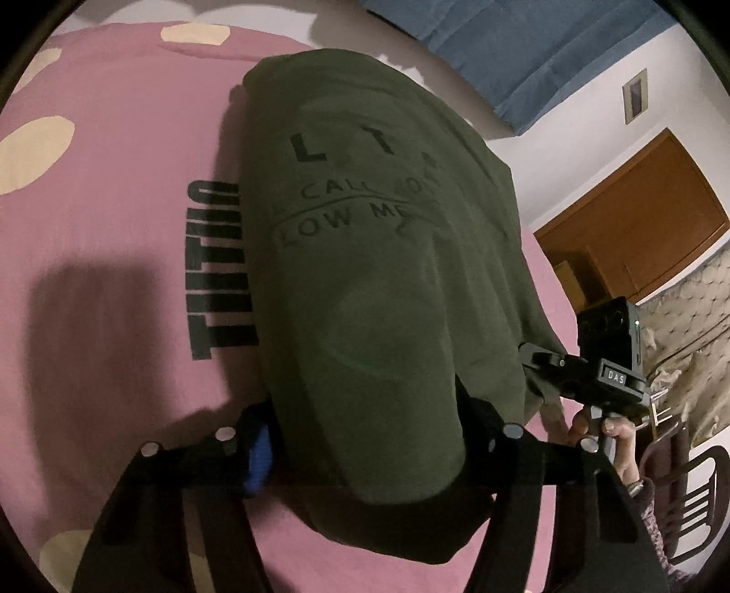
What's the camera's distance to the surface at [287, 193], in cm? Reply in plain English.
The surface at [287, 193] lies at roughly 9.3cm from the camera.
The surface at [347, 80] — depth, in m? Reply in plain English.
Seen from the camera, the surface at [347, 80] lies at a depth of 0.126m.
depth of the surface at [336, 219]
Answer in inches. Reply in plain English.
The range from the camera to the surface at [336, 219] is 3.4in.
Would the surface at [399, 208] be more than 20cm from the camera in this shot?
No
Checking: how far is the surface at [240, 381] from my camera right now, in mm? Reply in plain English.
Relative to the camera, the surface at [240, 381] sits at a depth of 98mm.
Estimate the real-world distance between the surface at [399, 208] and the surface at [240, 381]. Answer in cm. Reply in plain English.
The vector from the surface at [399, 208] to the surface at [240, 381] has a length of 8.8cm.
